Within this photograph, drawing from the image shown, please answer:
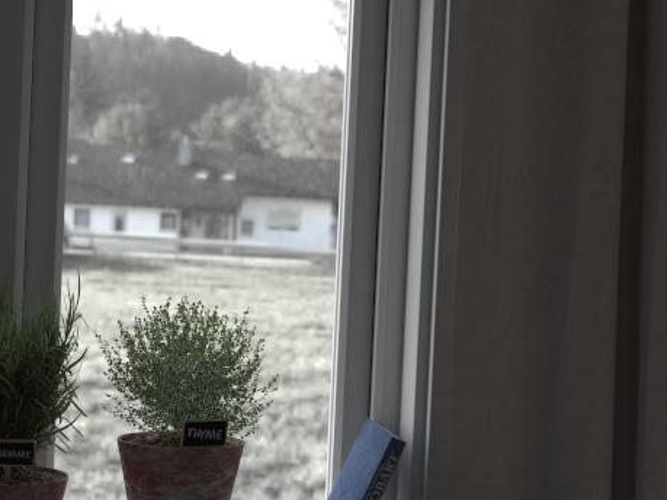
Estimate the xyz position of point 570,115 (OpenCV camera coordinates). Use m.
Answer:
(0.28, -0.16, 1.55)

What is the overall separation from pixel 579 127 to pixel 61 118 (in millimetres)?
638

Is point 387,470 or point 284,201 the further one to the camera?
point 284,201

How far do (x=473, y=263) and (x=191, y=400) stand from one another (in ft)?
1.22

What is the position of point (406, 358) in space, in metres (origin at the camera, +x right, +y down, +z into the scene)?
(0.09, 0.14, 1.67)

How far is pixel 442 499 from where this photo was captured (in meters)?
1.60

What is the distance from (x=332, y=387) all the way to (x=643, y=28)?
0.60 m

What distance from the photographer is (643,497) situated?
1.50 meters

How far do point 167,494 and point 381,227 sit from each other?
451 mm

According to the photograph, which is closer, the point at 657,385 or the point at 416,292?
the point at 657,385

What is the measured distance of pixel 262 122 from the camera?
1701mm

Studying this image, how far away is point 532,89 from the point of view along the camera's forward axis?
155cm

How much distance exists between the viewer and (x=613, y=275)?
1.53 m

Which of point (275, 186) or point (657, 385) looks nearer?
point (657, 385)

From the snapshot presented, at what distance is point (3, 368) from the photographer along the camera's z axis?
58.0 inches

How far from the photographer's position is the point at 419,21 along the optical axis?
5.53ft

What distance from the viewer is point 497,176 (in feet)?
5.05

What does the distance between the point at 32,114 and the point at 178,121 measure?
0.19 metres

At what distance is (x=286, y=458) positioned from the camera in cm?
170

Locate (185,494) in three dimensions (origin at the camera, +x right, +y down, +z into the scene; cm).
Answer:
(-17, 29, 149)

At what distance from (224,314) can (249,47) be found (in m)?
0.35
